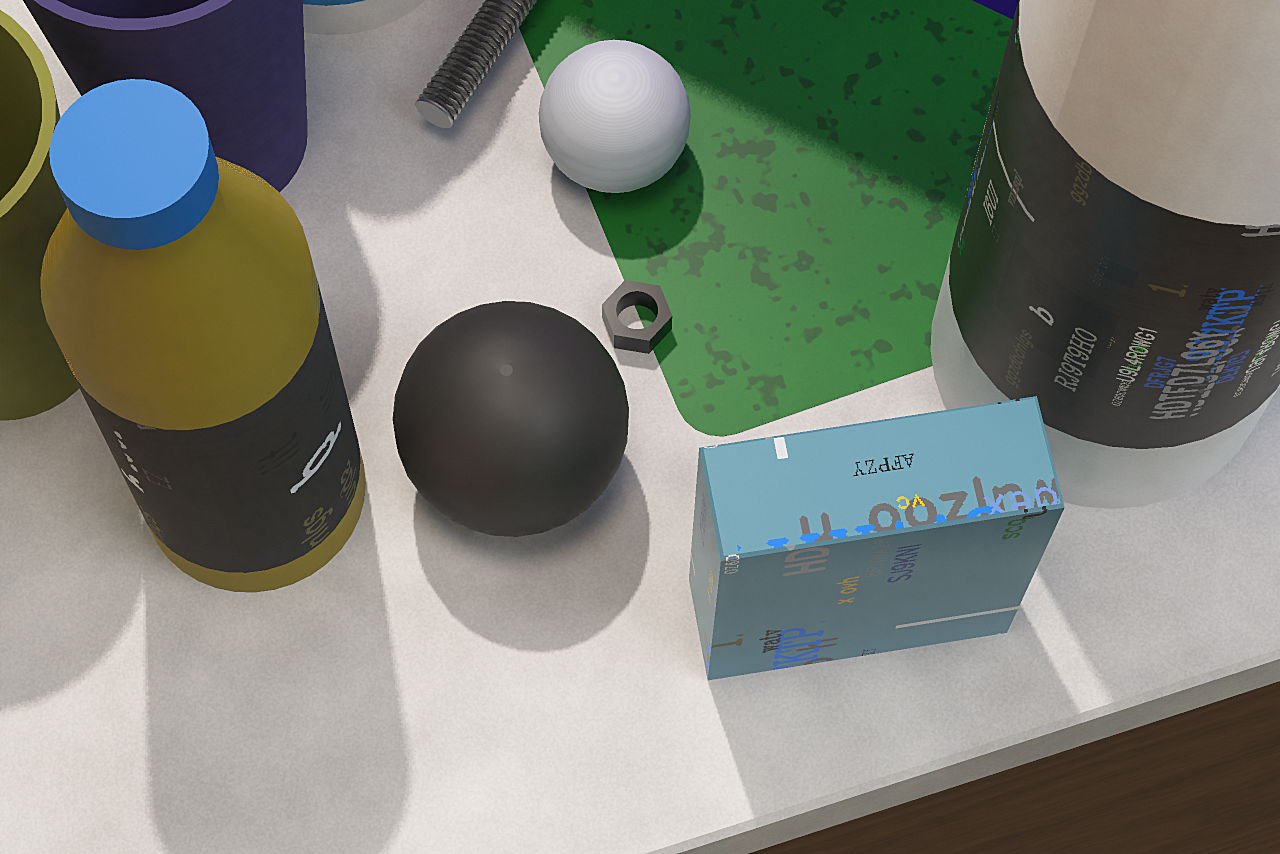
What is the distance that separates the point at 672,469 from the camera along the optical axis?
2.078 ft

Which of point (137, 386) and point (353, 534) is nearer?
point (137, 386)

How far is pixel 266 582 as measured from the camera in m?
0.61

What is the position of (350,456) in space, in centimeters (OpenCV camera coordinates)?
(-7.0, 0.7, 59.9)

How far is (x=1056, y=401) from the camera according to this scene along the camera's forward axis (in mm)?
582

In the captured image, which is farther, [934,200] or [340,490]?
[934,200]

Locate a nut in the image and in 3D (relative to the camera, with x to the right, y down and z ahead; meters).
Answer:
(640, 298), at (0.000, -0.034, 0.647)

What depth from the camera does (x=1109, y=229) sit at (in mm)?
506

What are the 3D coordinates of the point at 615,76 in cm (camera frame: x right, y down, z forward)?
(-0.6, -8.9, 63.2)

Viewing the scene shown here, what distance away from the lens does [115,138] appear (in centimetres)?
46.9

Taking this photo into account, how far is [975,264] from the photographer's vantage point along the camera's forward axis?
0.57 m

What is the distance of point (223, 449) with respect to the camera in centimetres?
53.5

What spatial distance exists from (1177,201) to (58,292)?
0.737 feet

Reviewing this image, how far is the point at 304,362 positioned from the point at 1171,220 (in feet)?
0.60

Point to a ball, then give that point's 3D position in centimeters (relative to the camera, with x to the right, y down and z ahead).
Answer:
[614,116], at (-0.6, -7.9, 63.0)

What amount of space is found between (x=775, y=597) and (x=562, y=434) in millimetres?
65

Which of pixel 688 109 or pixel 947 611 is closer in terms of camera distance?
pixel 947 611

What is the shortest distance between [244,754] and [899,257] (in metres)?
0.21

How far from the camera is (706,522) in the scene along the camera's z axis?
55.0 cm
